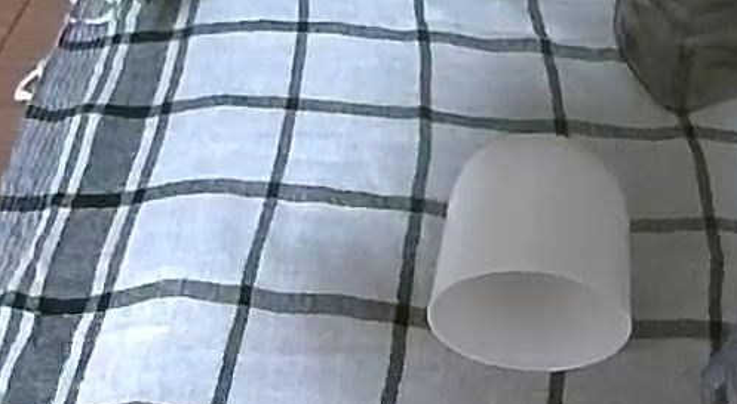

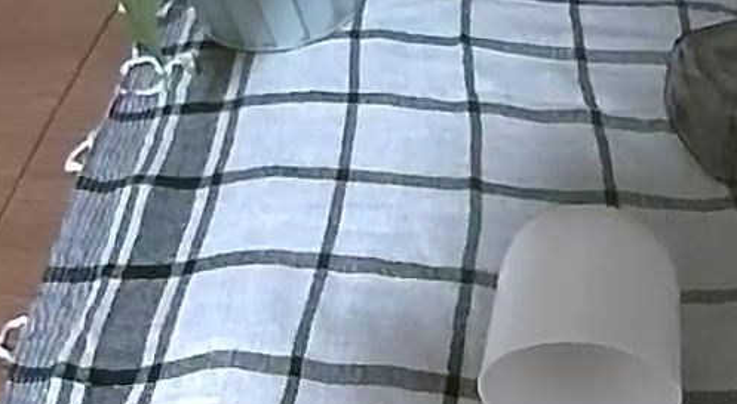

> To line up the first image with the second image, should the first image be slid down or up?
Down.
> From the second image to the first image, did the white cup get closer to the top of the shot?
Yes.
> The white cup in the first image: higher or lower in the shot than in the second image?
Higher.
